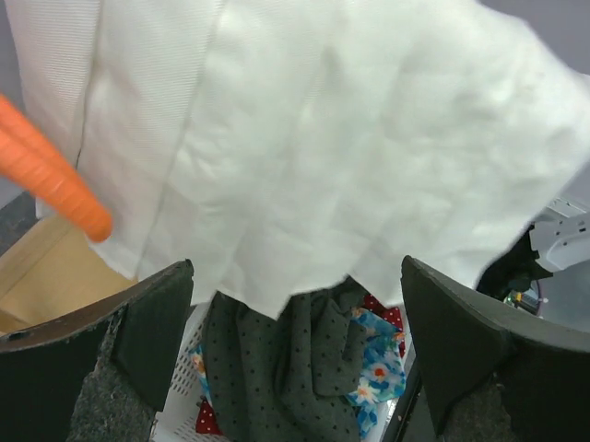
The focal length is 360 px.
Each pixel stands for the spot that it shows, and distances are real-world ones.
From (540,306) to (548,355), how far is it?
2.360 ft

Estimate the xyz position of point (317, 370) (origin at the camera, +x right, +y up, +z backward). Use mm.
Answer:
(19, -166, -402)

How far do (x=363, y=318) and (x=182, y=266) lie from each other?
1.317ft

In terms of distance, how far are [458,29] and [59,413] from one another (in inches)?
8.56

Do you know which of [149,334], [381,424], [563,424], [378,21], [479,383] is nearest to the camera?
[563,424]

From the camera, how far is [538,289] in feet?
2.18

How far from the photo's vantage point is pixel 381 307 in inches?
20.76

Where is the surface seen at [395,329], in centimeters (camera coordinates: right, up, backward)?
(12.2, -13.8, -46.4)

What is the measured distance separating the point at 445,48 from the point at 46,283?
1.994 feet

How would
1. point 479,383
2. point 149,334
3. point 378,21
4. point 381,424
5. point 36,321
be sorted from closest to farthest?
1. point 479,383
2. point 149,334
3. point 378,21
4. point 381,424
5. point 36,321

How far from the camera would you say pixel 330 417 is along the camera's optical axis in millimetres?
394

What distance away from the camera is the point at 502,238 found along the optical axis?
0.26 meters

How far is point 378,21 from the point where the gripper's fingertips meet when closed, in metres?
0.13

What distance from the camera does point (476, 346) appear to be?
0.09 m

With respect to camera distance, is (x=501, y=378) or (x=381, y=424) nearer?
(x=501, y=378)

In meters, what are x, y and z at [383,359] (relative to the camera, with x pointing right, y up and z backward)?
(0.103, -0.169, -0.443)

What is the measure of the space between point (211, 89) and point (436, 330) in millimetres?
152

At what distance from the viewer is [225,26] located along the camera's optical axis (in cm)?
17.1

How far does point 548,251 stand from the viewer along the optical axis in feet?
1.63

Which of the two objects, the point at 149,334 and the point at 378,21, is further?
the point at 378,21

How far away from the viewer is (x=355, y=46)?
0.18m

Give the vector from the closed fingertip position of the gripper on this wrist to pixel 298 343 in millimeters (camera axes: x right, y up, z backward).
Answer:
(-1, -120, -260)

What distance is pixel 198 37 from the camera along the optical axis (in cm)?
17.2

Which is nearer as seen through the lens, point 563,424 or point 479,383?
point 563,424

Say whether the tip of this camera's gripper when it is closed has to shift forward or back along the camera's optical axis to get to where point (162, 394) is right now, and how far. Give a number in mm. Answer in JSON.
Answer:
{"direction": "back", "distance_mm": 33}

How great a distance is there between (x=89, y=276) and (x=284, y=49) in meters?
0.52

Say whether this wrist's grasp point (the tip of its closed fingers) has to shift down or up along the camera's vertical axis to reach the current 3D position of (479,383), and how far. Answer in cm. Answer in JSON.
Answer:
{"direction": "down", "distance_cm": 1.9}
